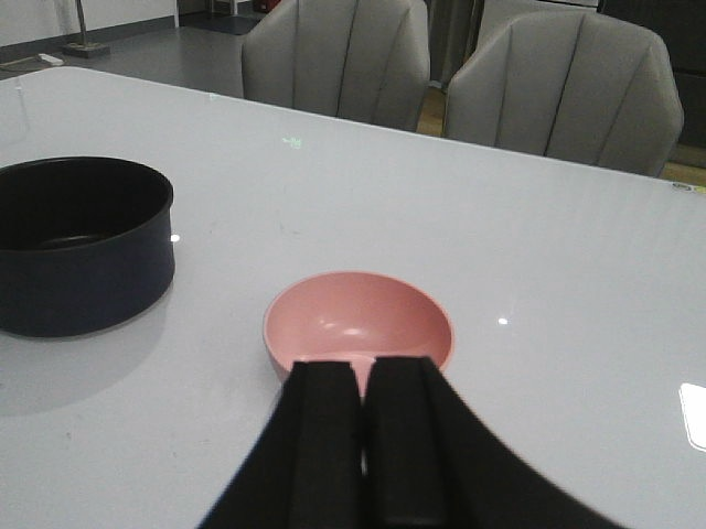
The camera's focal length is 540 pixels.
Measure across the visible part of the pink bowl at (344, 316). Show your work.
True size ≈ 13.7 cm
Edge pixels: (265, 315), (451, 349)
Size in pixels = √((451 − 265)² + (349 − 315)²) = 189 px
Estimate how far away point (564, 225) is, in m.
0.668
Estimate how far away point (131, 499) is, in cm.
32.4
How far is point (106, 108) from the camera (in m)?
0.891
